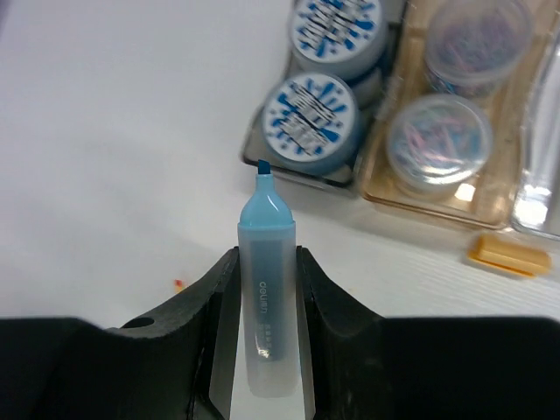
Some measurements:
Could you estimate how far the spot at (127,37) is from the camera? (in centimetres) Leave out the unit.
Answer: 37.6
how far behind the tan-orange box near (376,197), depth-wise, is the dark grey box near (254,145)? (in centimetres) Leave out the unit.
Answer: 3.2
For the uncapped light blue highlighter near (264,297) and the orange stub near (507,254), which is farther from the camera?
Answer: orange stub
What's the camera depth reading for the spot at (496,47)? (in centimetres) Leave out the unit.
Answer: 20.3
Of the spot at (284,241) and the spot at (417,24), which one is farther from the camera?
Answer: spot at (417,24)
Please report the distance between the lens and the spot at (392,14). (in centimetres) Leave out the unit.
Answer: 21.5
